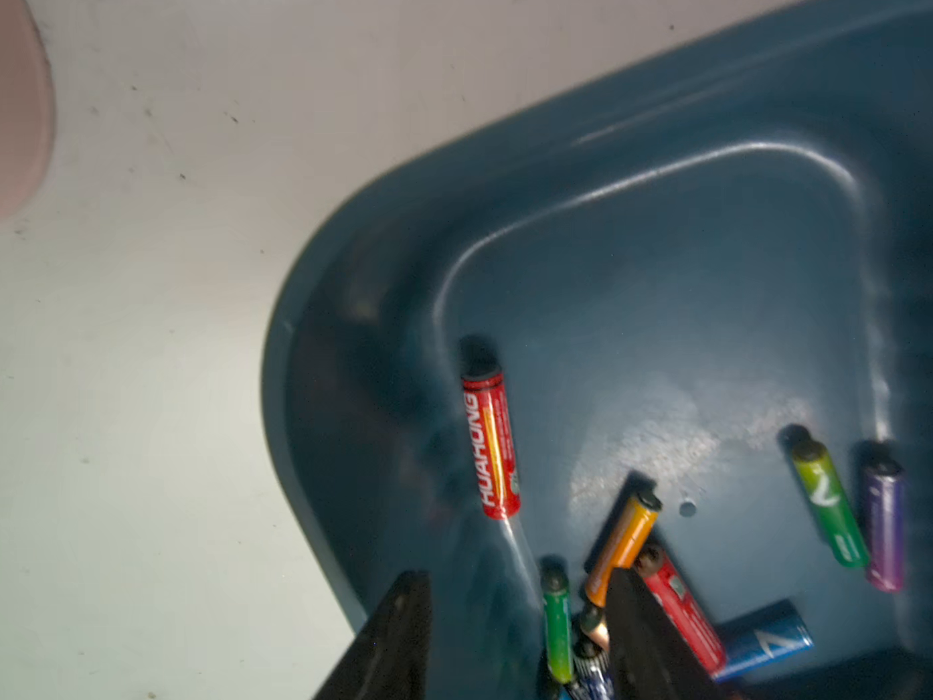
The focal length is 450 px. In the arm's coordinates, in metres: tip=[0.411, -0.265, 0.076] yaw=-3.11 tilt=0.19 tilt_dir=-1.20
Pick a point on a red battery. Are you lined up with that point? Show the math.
Red battery: at (655, 569)
Where the gripper would land: (534, 439)
Error right in the picture: about 0.043 m
Error up in the picture: about -0.042 m
Picture right, in the arm's axes = (cos(yaw), sin(yaw)) = (cos(-3.11), sin(-3.11)) = (-1.000, -0.032)
Picture up, in the arm's axes = (-sin(yaw), cos(yaw)) = (0.032, -1.000)
Move = error right * picture right + error up * picture up = 0.043 * (-1.000, -0.032) + (-0.042) * (0.032, -1.000) = (-0.044, 0.041) m
New position = tip + move = (0.411, -0.265) + (-0.044, 0.041) = (0.367, -0.224) m
Distance to move = sqrt((-0.044)^2 + 0.041^2) = 0.060 m
Lined up (within 0.02 m)? 0.060 >= 0.02, so no
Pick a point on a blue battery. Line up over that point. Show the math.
Blue battery: at (766, 636)
Where the gripper would land: (534, 439)
Error right in the picture: about 0.087 m
Error up in the picture: about -0.073 m
Picture right, in the arm's axes = (cos(yaw), sin(yaw)) = (cos(-3.11), sin(-3.11)) = (-1.000, -0.032)
Picture up, in the arm's axes = (-sin(yaw), cos(yaw)) = (0.032, -1.000)
Move = error right * picture right + error up * picture up = 0.087 * (-1.000, -0.032) + (-0.073) * (0.032, -1.000) = (-0.089, 0.070) m
New position = tip + move = (0.411, -0.265) + (-0.089, 0.070) = (0.322, -0.195) m
Distance to move = sqrt((-0.089)^2 + 0.070^2) = 0.113 m
Lined up before moving (within 0.02 m)? 0.113 >= 0.02, so no
